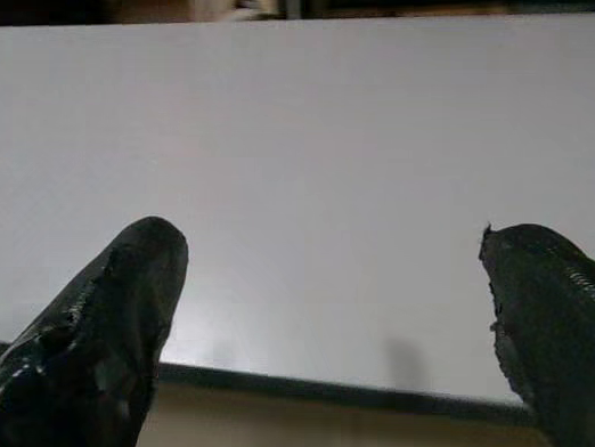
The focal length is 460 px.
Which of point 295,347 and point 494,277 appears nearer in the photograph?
point 494,277

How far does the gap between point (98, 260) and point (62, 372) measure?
0.02 metres

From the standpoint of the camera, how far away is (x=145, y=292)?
78mm

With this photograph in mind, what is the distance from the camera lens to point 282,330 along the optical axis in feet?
0.70

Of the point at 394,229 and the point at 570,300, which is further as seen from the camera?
the point at 394,229

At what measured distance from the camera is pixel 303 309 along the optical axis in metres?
0.22

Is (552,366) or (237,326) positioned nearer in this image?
(552,366)

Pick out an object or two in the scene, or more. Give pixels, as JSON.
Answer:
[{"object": "bare tabletop", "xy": [327, 98]}]

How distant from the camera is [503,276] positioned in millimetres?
89

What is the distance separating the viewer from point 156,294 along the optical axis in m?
0.08

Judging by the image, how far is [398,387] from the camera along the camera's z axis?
0.624 ft

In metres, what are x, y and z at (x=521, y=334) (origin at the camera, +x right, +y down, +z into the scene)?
(0.041, 0.020, 0.084)

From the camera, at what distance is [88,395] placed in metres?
0.06

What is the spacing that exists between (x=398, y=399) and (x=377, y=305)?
44mm

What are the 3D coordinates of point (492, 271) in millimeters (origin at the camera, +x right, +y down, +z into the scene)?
(40, 10, 93)

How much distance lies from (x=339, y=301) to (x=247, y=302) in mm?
44

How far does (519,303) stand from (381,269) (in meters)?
0.15

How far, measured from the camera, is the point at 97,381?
0.07m
